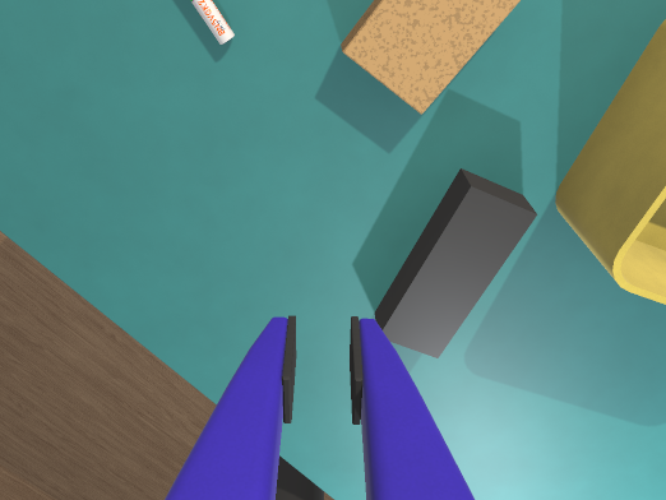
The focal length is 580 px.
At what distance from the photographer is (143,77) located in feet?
1.186

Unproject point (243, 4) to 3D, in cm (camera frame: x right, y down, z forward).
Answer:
(-5.4, -14.6, 34.2)

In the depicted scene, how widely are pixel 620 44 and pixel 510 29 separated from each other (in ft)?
0.228

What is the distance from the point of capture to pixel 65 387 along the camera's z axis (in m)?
1.448

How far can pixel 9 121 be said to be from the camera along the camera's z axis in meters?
0.373

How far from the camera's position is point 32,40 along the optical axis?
1.142 ft

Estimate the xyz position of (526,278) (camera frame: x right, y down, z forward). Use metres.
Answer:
(0.146, 0.021, 0.446)

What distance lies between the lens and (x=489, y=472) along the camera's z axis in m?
0.555

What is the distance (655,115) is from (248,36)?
242mm

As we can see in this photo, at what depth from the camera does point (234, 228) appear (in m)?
0.418

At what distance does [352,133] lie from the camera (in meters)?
0.384

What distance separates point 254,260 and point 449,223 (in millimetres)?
145

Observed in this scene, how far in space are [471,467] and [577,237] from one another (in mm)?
247

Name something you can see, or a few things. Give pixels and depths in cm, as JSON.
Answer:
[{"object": "box", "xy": [436, 10], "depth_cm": 32.3}, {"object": "battery", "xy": [204, 5], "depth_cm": 33.2}, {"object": "block", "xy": [453, 263], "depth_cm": 40.2}]

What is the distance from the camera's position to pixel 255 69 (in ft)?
1.185

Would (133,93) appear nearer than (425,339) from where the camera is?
Yes
